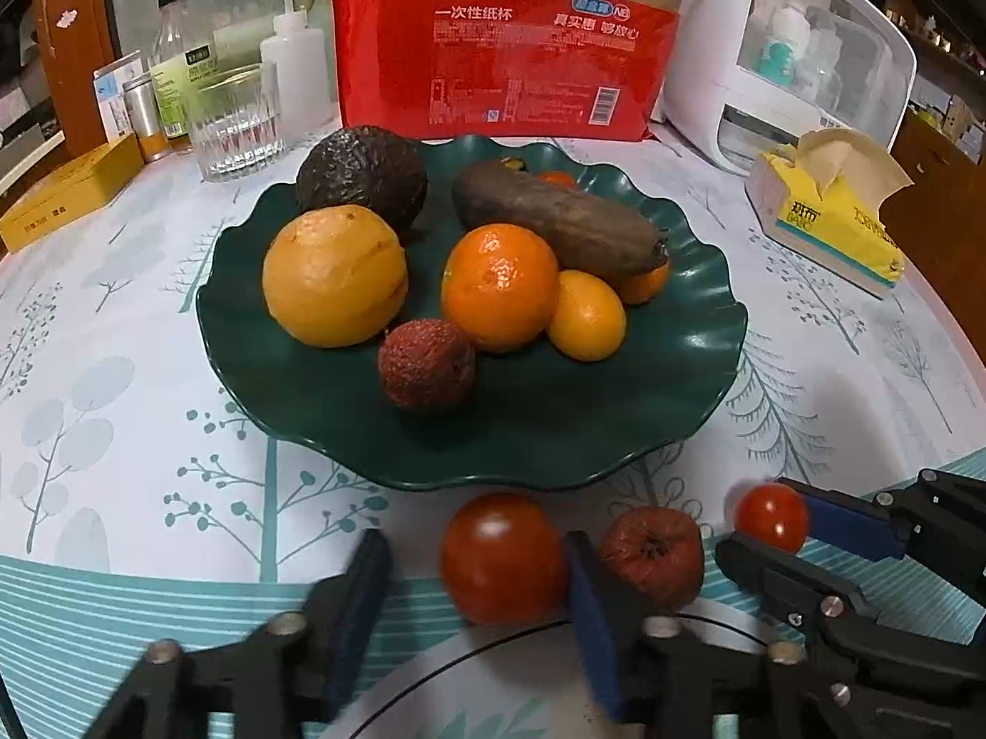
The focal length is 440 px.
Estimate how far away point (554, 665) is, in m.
0.110
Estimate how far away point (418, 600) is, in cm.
11.9
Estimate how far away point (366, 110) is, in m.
0.261
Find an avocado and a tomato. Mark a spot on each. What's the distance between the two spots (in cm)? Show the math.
Avocado: pixel (369, 166), depth: about 15.4 cm
Tomato: pixel (500, 561), depth: about 10.3 cm
Gap across the image: about 14.9 cm
Depth gap = 15.4 - 10.3 = 5.1 cm
Distance = sqrt(gap across the image^2 + depth gap^2) = sqrt(14.9^2 + 5.1^2) = 15.7 cm
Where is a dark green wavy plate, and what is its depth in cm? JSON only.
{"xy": [543, 420], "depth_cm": 14.3}
